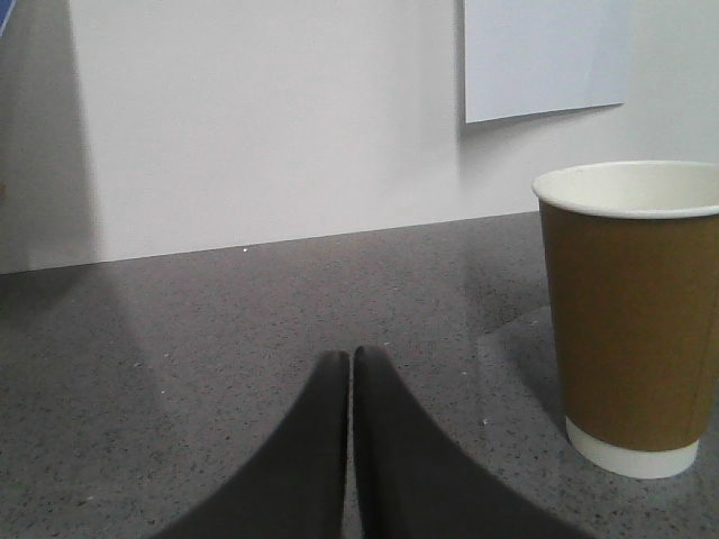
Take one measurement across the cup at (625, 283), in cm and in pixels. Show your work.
Actual size ≈ 14.6 cm
Opposite edges: (625, 162), (625, 475)
Apparent size = 475 − 162 = 313 px
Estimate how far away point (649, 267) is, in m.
0.211
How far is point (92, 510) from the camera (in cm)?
26.1
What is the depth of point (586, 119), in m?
0.621
